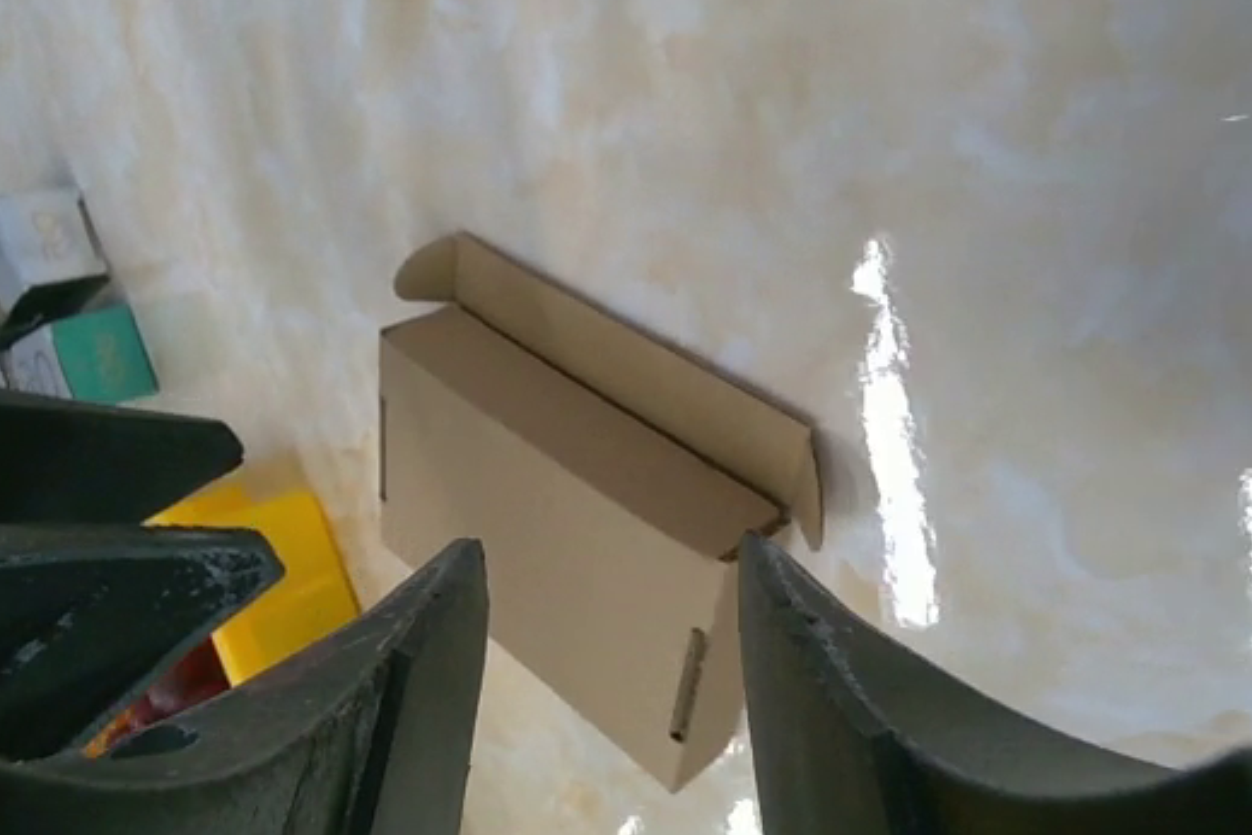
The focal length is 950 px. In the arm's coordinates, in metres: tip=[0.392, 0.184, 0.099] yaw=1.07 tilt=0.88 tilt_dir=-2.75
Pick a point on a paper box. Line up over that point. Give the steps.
Paper box: at (27, 264)
Where the gripper would land: (873, 425)
Error right in the picture ≈ -0.443 m
Error up in the picture ≈ -0.021 m, ignoring height (the point only appears above the landing spot because of the viewpoint)
Picture right, in the arm's axes = (cos(yaw), sin(yaw)) = (cos(1.07), sin(1.07)) = (0.480, 0.877)
Picture up, in the arm's axes = (-sin(yaw), cos(yaw)) = (-0.877, 0.480)
Move = error right × picture right + error up × picture up = -0.443 × (0.480, 0.877) + (-0.021) × (-0.877, 0.480) = (-0.194, -0.399) m
Goal = tip + move = (0.392, 0.184) + (-0.194, -0.399) = (0.198, -0.215) m
Distance to move = √((-0.194)² + (-0.399)²) = 0.444 m
Lined up already (within 0.02 m)? 0.444 ≥ 0.02, so no
